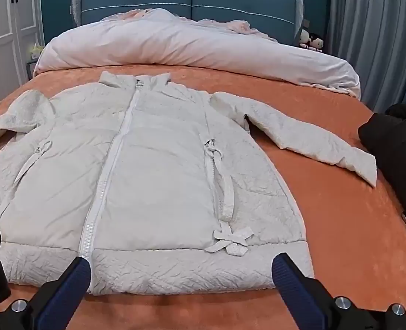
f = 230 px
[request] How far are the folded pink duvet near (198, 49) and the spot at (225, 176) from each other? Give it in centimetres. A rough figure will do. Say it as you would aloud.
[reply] seventy-six centimetres
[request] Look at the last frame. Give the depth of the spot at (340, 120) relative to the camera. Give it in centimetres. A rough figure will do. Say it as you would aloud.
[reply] sixty-nine centimetres
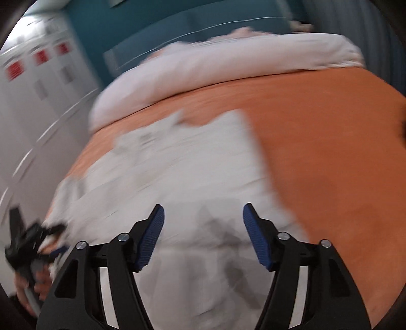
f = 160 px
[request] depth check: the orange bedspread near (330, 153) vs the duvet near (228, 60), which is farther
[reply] the duvet
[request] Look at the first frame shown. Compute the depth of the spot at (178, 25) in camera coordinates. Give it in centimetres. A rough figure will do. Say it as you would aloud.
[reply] ninety centimetres
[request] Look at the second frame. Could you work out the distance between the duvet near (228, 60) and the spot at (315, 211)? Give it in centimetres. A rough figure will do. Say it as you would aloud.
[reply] fifty-eight centimetres
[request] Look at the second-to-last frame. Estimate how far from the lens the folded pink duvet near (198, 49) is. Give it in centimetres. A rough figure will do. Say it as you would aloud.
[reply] eighty-eight centimetres
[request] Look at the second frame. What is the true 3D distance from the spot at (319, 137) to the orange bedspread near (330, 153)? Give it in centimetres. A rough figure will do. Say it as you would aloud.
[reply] four centimetres
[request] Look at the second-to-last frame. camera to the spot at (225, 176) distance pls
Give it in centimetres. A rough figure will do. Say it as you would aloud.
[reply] thirty-two centimetres
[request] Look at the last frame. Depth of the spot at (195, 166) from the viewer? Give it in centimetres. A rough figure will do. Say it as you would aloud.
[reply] twenty-five centimetres
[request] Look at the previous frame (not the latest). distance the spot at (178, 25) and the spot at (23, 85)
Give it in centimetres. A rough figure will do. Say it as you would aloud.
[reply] seventy-seven centimetres
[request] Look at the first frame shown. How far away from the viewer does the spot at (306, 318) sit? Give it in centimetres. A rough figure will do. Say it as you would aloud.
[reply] seven centimetres
